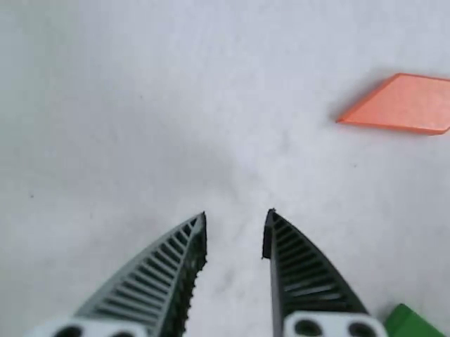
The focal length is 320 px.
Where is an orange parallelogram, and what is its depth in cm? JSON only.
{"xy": [401, 105], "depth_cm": 13.9}
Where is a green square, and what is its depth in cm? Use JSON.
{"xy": [415, 321], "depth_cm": 14.2}
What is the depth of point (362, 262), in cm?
14.8
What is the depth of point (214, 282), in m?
0.14
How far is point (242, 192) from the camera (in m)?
0.14
